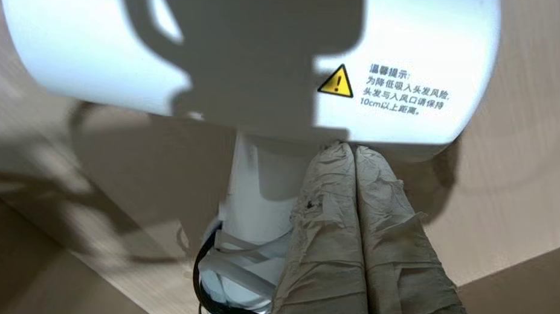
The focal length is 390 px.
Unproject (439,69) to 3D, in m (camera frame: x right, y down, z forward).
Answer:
(0.048, -0.026, 0.113)

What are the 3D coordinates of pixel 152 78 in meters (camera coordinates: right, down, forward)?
(-0.037, -0.023, 0.120)

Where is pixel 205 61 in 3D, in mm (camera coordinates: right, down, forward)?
(-21, -27, 115)

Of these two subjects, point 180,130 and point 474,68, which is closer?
point 474,68

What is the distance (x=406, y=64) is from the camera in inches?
4.42

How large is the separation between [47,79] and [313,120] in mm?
81

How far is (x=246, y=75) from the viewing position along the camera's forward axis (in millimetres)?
117

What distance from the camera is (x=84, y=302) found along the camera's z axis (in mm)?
226

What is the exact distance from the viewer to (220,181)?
0.686 ft

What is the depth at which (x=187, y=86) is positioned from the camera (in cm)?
12.0

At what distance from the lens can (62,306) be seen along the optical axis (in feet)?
0.708

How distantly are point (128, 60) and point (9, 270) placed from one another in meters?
0.154

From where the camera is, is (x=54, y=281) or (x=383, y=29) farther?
(x=54, y=281)

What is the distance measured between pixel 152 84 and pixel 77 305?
0.164m

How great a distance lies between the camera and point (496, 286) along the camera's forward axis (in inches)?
9.56

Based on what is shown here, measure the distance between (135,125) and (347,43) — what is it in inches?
4.76

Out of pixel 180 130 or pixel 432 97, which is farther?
pixel 180 130

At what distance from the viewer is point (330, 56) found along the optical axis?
0.367 feet

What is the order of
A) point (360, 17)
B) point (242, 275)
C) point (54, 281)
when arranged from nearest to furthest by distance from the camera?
point (360, 17), point (242, 275), point (54, 281)

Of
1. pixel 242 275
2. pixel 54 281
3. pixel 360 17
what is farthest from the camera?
pixel 54 281

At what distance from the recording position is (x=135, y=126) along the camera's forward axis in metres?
0.192
